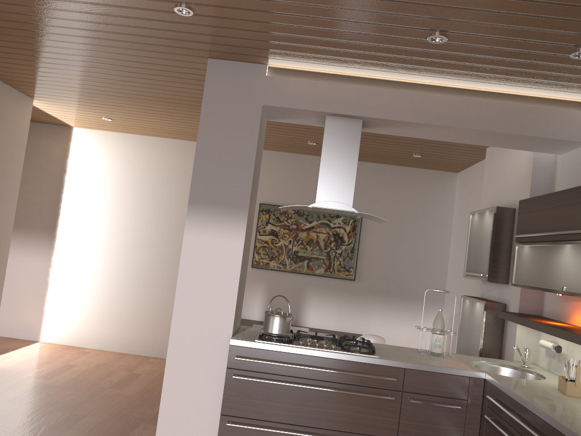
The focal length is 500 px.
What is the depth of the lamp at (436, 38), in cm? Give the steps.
Endpoints: (427, 38), (447, 38)
Physical span ~ 10.7 cm
Span in pixels = 447 - 427 = 20 px
Depth = focal length * physical span / span in pixels = 500 * 10.7 / 20 = 267.5 cm
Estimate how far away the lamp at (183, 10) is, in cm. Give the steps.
Endpoints: (178, 5), (190, 16)
Physical span ~ 8.9 cm
Span in pixels = sqrt((190 - 178)**2 + (16 - 5)**2) = 16 px
Depth = focal length * physical span / span in pixels = 500 * 8.9 / 16 = 278.1 cm
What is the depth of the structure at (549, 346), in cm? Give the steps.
Endpoints: (539, 342), (561, 349)
Physical span ~ 15.7 cm
Span in pixels = sqrt((561 - 539)**2 + (349 - 342)**2) = 23 px
Depth = focal length * physical span / span in pixels = 500 * 15.7 / 23 = 341.3 cm
